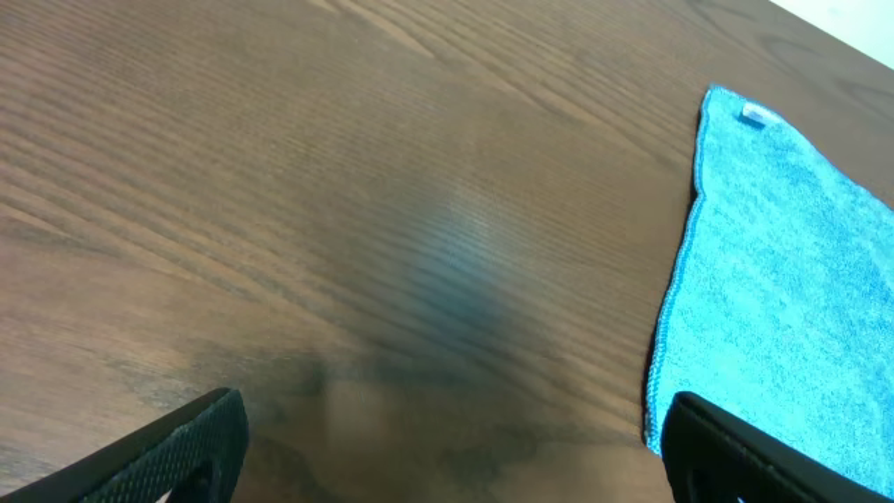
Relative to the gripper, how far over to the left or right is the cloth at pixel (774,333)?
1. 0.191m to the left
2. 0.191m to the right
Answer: 2
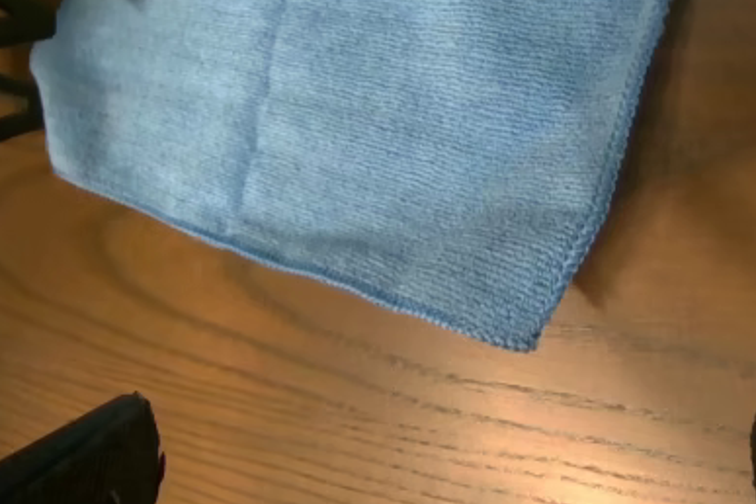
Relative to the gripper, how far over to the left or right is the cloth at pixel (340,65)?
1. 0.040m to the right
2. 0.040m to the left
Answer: 2
